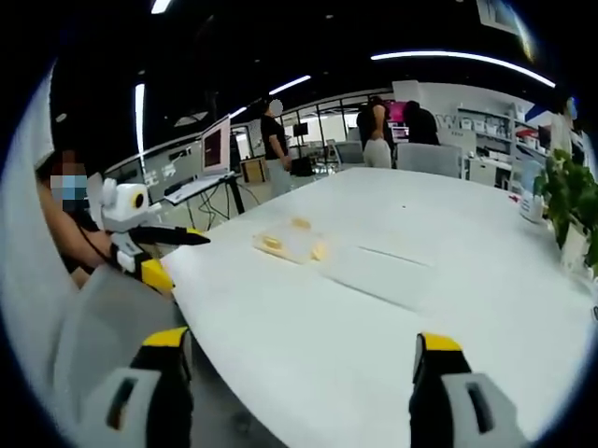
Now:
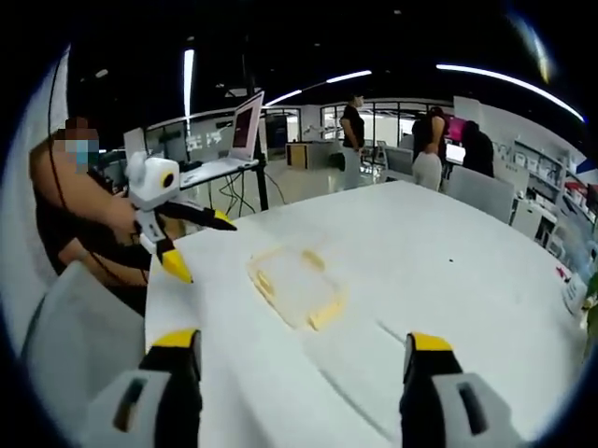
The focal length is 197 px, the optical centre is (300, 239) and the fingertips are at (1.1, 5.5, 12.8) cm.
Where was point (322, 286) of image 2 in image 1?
[312, 237]
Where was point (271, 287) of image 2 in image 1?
[279, 244]
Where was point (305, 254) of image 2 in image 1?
[294, 222]
